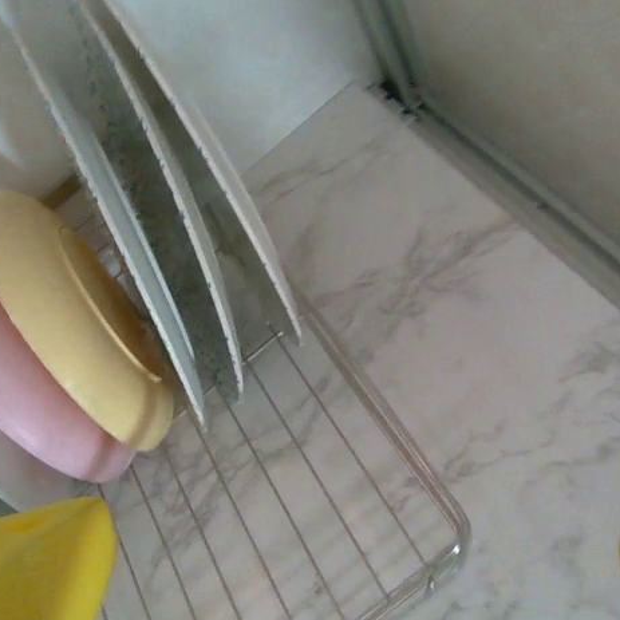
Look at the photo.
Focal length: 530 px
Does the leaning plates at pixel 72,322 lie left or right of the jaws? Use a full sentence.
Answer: In the photo, the leaning plates at pixel 72,322 is found to the left of the gripper.
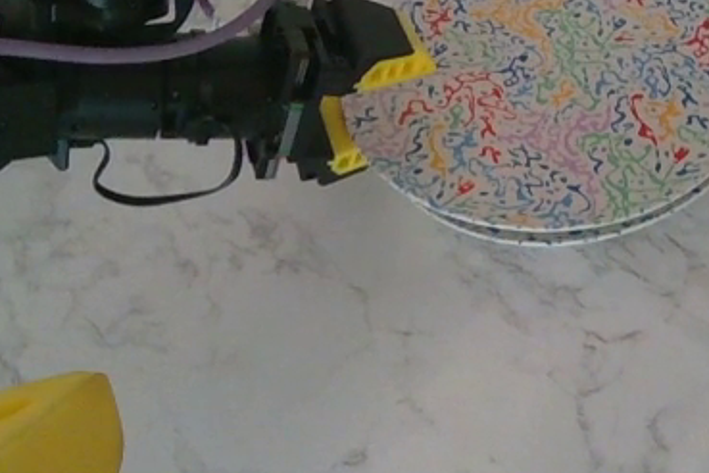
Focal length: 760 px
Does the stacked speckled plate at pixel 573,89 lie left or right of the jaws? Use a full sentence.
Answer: In the photo, the stacked speckled plate at pixel 573,89 is found to the right of the gripper.
